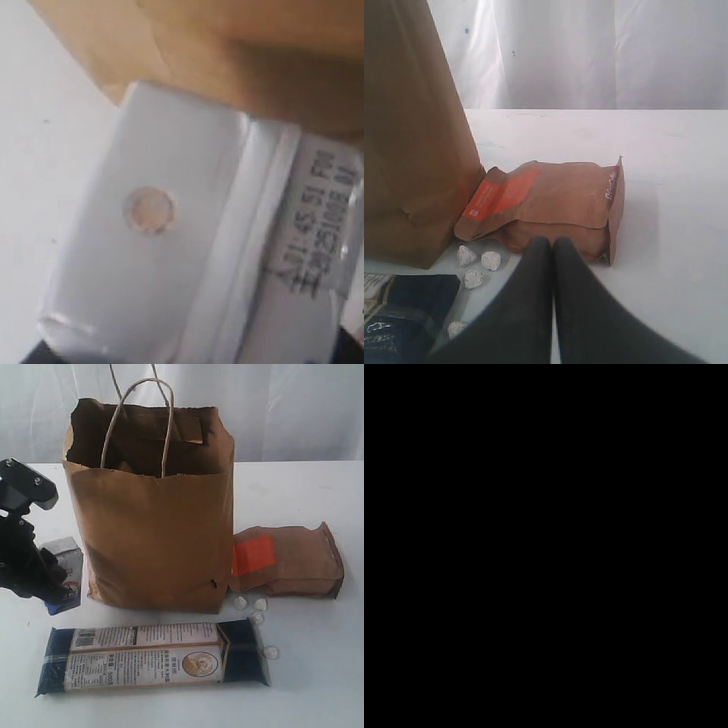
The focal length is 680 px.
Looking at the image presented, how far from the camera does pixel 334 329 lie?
0.088 meters

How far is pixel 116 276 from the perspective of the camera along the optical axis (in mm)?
89

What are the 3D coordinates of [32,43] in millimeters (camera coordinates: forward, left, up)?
(262, 57, 53)

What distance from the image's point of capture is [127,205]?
9.2 centimetres

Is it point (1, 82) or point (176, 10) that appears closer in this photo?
point (176, 10)

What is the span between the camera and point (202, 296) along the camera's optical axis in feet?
0.288

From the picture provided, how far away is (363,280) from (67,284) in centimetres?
15.9

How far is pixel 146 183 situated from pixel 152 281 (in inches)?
0.53

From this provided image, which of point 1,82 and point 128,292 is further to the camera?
point 1,82

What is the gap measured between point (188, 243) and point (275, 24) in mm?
36

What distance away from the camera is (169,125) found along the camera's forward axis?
0.096m

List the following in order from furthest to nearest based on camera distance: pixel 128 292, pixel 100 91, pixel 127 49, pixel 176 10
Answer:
pixel 100 91 → pixel 127 49 → pixel 176 10 → pixel 128 292

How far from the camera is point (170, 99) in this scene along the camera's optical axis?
9.8cm

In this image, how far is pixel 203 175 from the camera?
0.093 meters

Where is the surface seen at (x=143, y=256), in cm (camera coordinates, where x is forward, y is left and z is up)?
(9.0, 0.5, -1.0)

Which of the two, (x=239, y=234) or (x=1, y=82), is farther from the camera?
(x=1, y=82)

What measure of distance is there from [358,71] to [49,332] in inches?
2.72

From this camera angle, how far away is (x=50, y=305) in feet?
0.293

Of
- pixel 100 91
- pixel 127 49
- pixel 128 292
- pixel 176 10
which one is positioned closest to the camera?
pixel 128 292

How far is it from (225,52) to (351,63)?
0.021 meters

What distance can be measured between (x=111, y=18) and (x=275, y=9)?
0.172 feet

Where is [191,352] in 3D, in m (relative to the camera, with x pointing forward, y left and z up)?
(0.086, -0.001, -0.021)

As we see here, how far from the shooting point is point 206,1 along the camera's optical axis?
101 millimetres
